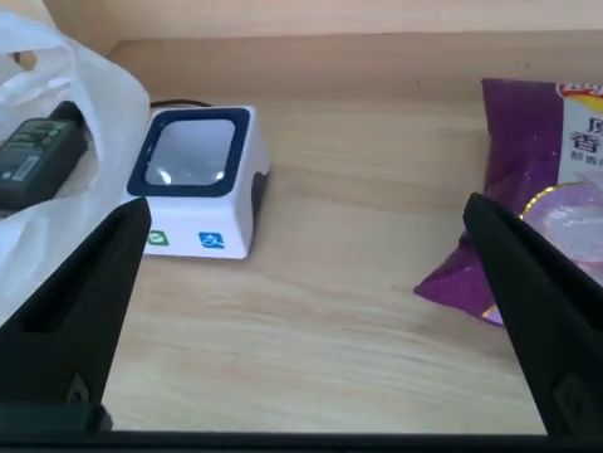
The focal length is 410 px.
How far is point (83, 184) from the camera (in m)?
0.411
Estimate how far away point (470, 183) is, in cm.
33.9
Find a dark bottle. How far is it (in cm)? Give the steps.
Location: (28, 154)
Edges: (10, 135), (63, 183)
Size in pixels = √((63 - 10)² + (183 - 135)²) = 72 px
Actual size ≈ 7.5 cm
Distance from the camera = focal length × actual size / size in pixels = 410 × 7.5 / 72 = 42.7 cm
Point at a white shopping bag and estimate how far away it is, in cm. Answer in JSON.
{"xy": [15, 267], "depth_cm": 24.8}
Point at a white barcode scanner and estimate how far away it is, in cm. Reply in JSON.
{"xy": [199, 183], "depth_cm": 30.1}
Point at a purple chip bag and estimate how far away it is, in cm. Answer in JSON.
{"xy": [602, 206], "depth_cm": 23.4}
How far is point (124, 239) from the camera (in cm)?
10.2
